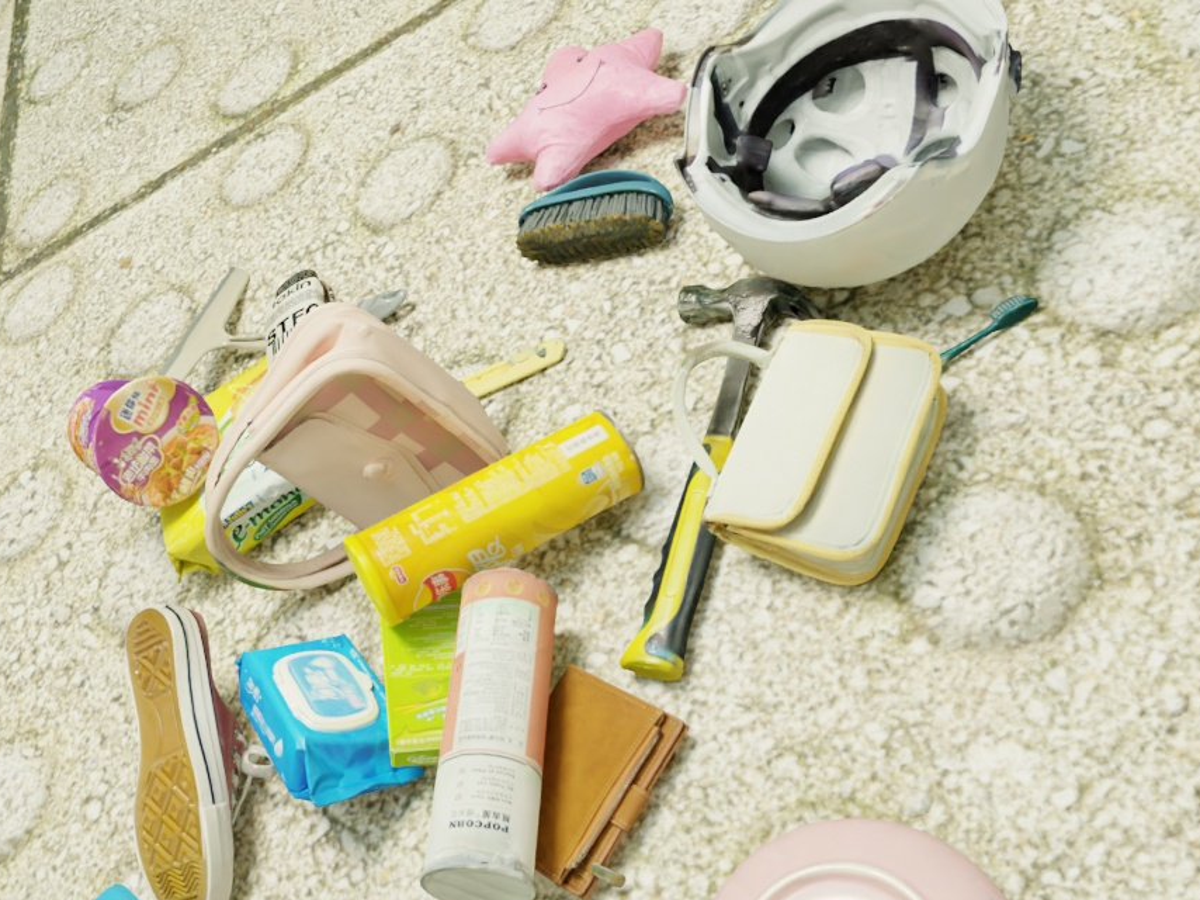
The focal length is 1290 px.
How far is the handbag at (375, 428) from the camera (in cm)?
100.3
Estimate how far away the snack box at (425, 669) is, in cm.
92.7
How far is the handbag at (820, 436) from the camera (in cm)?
85.6
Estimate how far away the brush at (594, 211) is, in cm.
109.7
